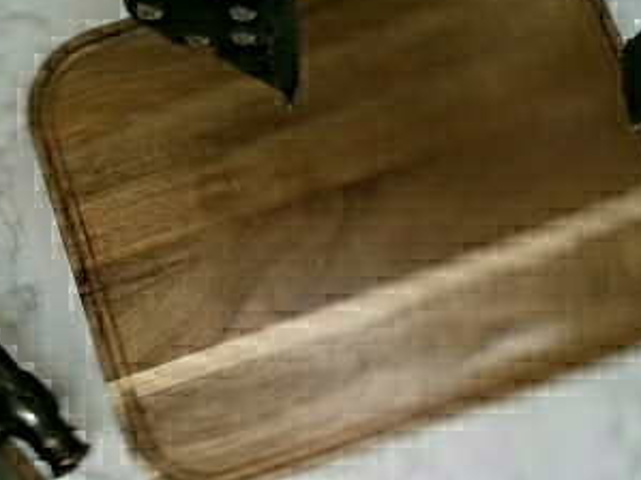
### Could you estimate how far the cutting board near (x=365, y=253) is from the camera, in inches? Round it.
Around 17 inches.

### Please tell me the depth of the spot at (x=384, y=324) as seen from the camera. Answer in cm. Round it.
The depth is 42 centimeters.

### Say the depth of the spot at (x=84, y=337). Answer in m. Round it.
It's about 0.43 meters away.

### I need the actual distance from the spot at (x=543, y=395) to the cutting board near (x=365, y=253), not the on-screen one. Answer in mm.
That's roughly 148 millimeters.

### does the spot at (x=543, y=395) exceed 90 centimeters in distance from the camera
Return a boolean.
False

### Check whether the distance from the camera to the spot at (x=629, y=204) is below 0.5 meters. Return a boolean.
True

